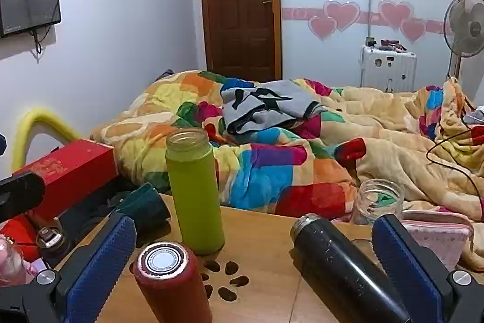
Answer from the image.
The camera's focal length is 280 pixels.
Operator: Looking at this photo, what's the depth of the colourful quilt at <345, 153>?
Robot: 72.9cm
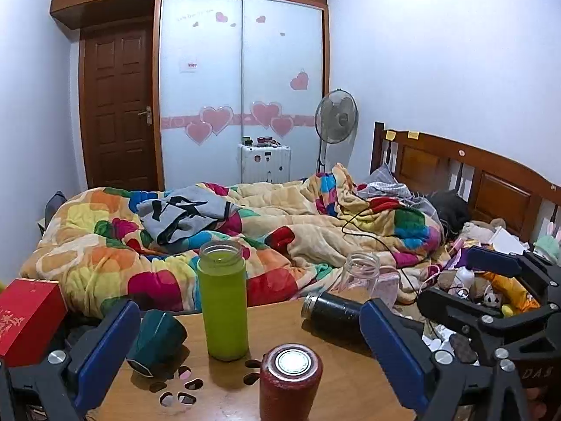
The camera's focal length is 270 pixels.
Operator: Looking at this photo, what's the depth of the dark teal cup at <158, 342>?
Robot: 32.8cm
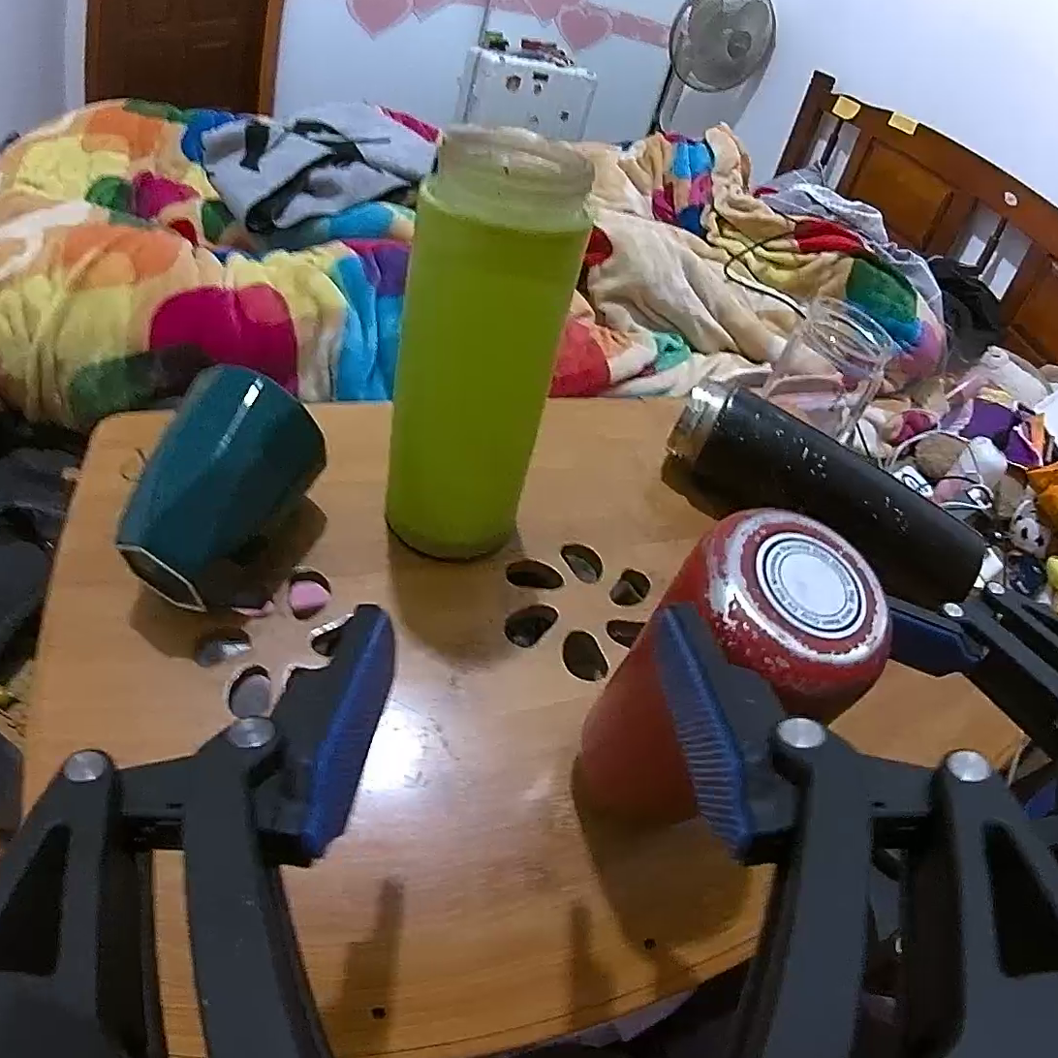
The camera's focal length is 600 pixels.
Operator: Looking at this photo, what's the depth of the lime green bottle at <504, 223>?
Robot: 17.2cm
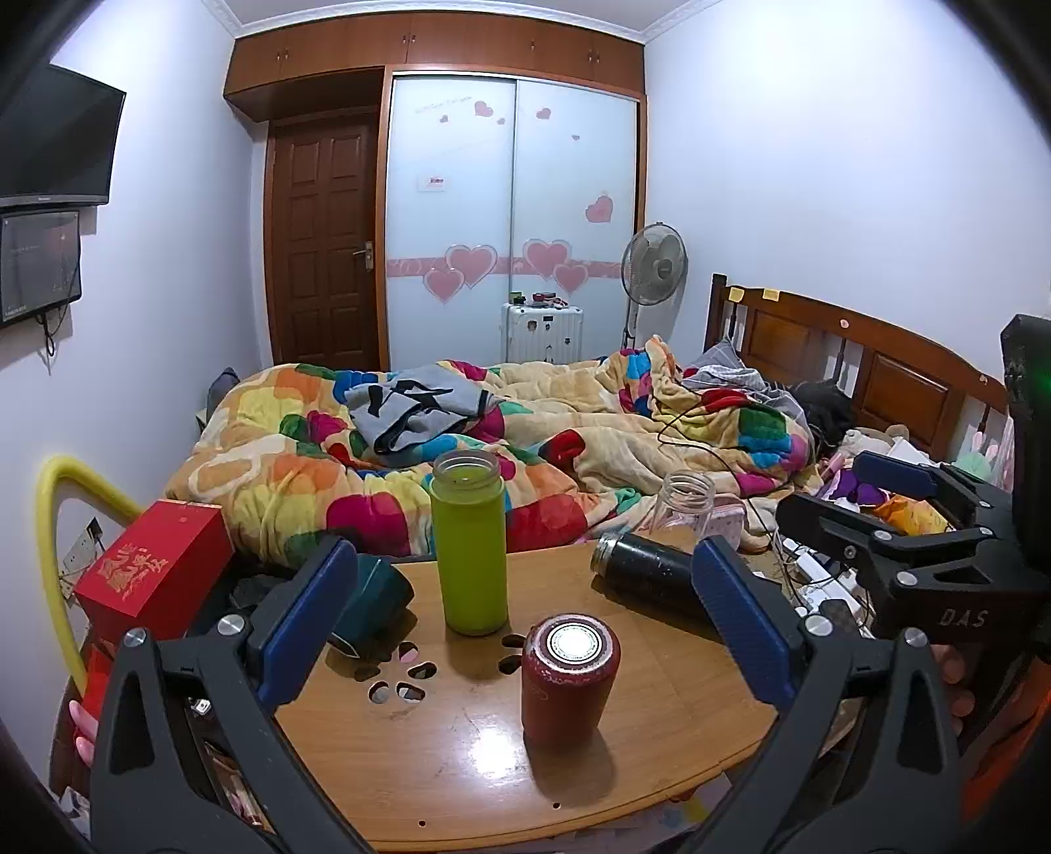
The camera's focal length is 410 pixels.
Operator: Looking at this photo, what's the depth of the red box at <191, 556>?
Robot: 39.9cm
